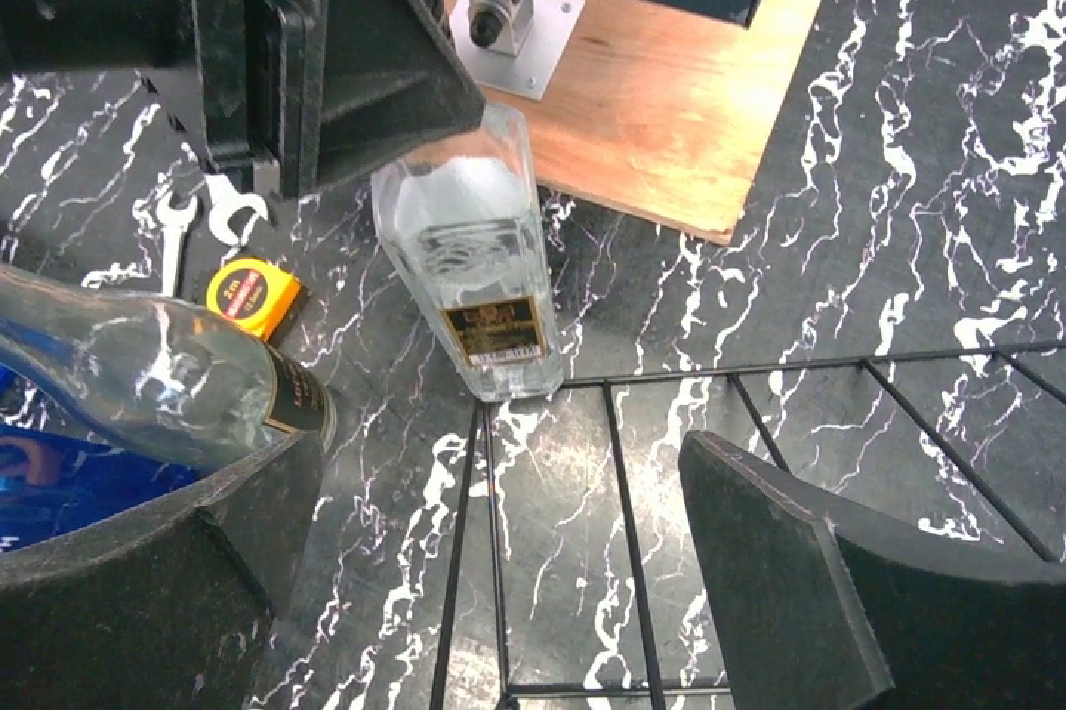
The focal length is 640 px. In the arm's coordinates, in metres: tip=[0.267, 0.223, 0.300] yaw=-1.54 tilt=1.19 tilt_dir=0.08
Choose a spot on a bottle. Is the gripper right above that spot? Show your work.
Bottle: pixel (456, 213)
Spot straight below the gripper: (545, 521)
Offset right in the picture ≈ -0.018 m
Offset up in the picture ≈ 0.099 m
Picture right, in the arm's axes = (cos(yaw), sin(yaw)) = (cos(-1.54), sin(-1.54)) = (0.031, -1.000)
Picture up, in the arm's axes = (-sin(yaw), cos(yaw)) = (1.000, 0.031)
Move = offset right · picture right + offset up · picture up = -0.018 · (0.031, -1.000) + 0.099 · (1.000, 0.031) = (0.098, 0.021) m
New position = tip + move = (0.267, 0.223) + (0.098, 0.021) = (0.365, 0.244) m
Length of the move = √(0.098² + 0.021²) = 0.100 m
Lined up (within 0.02 m)? 0.100 ≥ 0.02, so no
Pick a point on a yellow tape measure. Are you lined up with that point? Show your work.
Yellow tape measure: pixel (250, 295)
Spot straight below the gripper: (545, 521)
Offset right in the picture ≈ -0.207 m
Offset up in the picture ≈ 0.161 m
Picture right, in the arm's axes = (cos(yaw), sin(yaw)) = (cos(-1.54), sin(-1.54)) = (0.031, -1.000)
Picture up, in the arm's axes = (-sin(yaw), cos(yaw)) = (1.000, 0.031)
Move = offset right · picture right + offset up · picture up = -0.207 · (0.031, -1.000) + 0.161 · (1.000, 0.031) = (0.155, 0.212) m
New position = tip + move = (0.267, 0.223) + (0.155, 0.212) = (0.422, 0.435) m
Length of the move = √(0.155² + 0.212²) = 0.263 m
Lined up (within 0.02 m)? 0.263 ≥ 0.02, so no
